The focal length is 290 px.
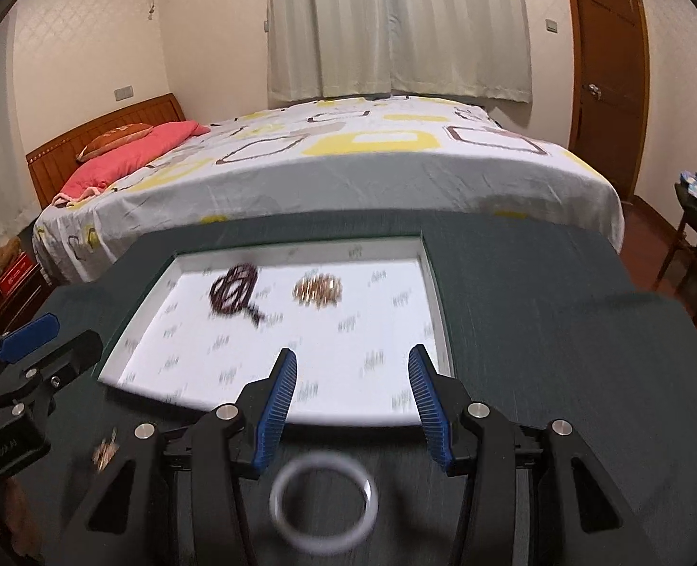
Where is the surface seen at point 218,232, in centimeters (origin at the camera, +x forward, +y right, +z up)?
(48.9, -23.6, 9.2)

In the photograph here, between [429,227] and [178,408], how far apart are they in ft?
1.228

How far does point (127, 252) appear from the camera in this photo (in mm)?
511

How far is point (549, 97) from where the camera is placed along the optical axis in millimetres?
1255

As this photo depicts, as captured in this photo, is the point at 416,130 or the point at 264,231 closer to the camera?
the point at 264,231

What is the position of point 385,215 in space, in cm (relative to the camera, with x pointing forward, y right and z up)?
(44.5, 5.7, 10.4)

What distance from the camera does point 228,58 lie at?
1434 mm

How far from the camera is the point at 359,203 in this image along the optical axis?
480mm

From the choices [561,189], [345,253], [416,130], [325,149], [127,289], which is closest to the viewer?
[345,253]

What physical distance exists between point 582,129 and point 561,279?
1.969 m

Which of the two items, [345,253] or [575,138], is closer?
[345,253]

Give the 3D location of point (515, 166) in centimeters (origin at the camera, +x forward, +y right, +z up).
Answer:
(40.0, 27.5, 19.3)

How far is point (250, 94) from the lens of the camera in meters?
1.607

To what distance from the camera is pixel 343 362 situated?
23.1 cm

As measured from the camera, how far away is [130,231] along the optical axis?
60.5 cm

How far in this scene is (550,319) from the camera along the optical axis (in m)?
0.234

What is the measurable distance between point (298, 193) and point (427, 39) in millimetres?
1480

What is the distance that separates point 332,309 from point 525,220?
355 millimetres

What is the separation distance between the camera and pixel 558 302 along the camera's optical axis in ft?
0.819

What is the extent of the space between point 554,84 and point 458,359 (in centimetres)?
204.5

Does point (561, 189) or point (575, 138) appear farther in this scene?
point (575, 138)

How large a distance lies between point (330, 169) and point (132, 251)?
44.3 centimetres

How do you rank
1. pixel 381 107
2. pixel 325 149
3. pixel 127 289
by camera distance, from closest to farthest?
pixel 127 289 < pixel 325 149 < pixel 381 107
